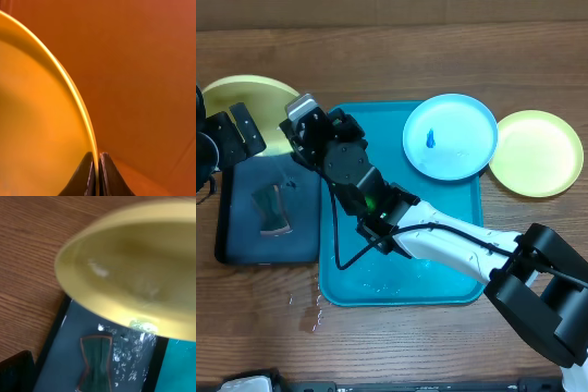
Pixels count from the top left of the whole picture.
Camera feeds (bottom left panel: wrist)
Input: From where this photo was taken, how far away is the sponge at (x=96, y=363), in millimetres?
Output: 323 millimetres
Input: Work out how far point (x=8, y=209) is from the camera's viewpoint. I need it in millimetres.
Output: 377 millimetres
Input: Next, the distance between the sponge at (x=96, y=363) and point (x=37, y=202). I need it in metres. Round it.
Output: 0.32 metres
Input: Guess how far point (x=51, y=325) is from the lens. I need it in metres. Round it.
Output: 0.34 metres
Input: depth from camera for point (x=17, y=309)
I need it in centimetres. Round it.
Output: 34 centimetres
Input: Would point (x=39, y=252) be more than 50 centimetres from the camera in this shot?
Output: no
